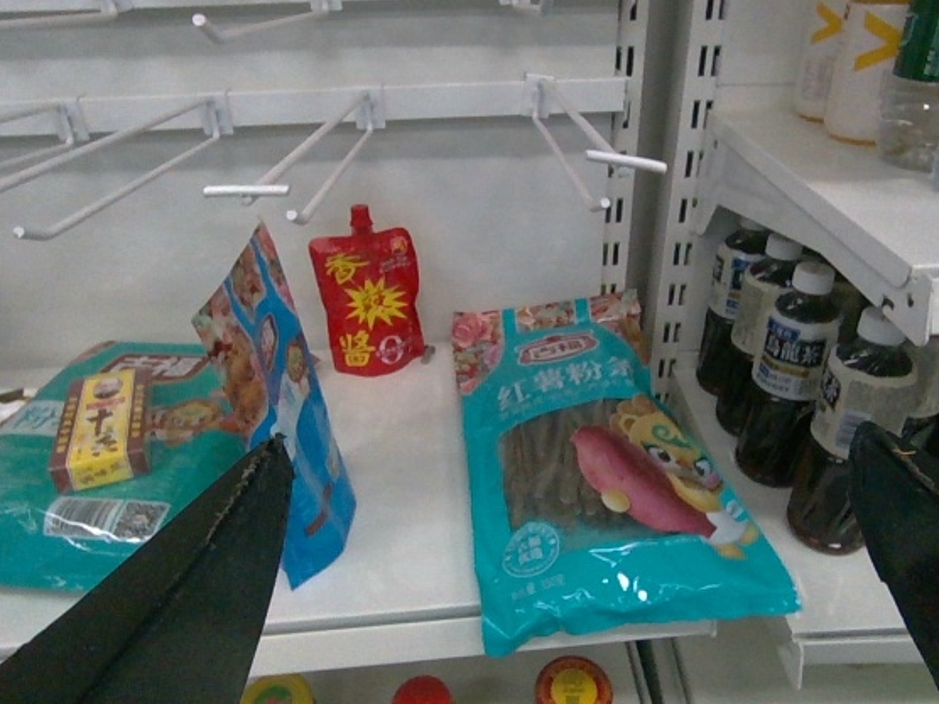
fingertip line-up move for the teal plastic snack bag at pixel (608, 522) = right: 65mm, down: 285mm
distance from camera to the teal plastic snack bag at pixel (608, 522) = 461mm
